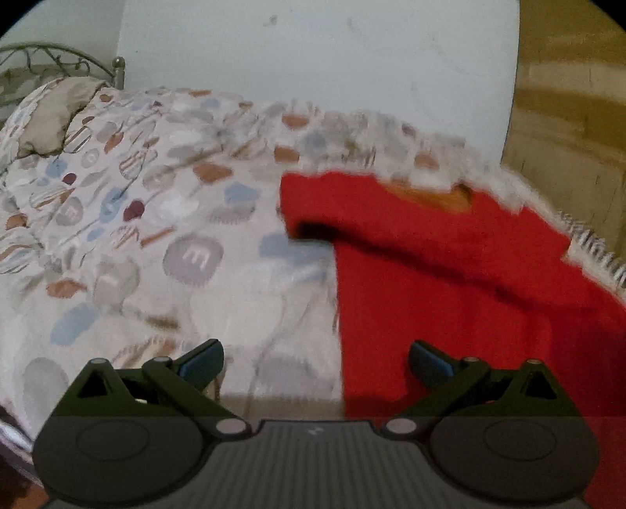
nearer item, the spot at (453, 53) vs the patterned quilt at (156, 234):
the patterned quilt at (156, 234)
depth order the spot at (80, 251) vs the spot at (496, 291) - farther:
the spot at (80, 251)
depth margin the spot at (450, 243) over the spot at (439, 363):
12.8 cm
range the patterned quilt at (156, 234) to the spot at (80, 251):
13.3 cm
farther of the spot at (383, 161) and the spot at (355, 261):
the spot at (383, 161)
